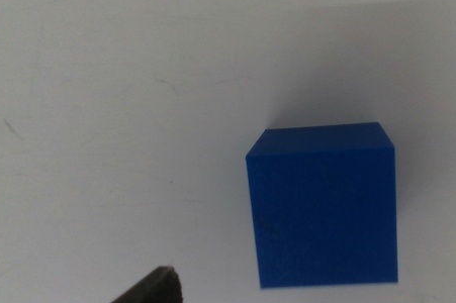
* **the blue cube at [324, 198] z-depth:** 5.9 inches
